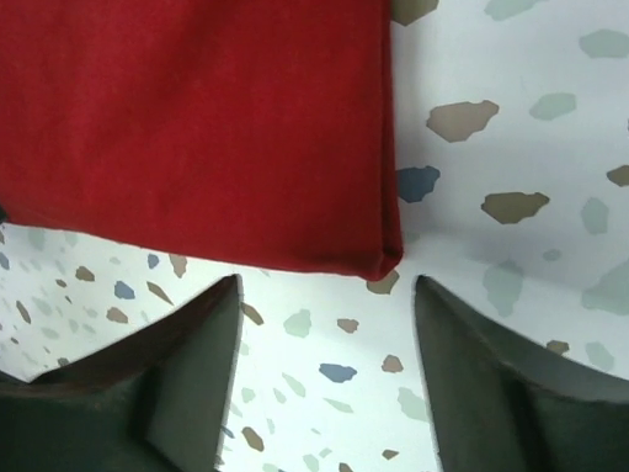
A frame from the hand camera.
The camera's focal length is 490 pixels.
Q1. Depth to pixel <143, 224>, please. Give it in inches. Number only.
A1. 8.2

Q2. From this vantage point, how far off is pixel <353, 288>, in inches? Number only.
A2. 7.5

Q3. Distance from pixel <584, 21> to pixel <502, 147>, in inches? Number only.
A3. 1.5

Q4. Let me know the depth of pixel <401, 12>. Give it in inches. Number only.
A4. 5.3

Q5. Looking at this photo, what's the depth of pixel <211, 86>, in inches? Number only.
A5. 6.4

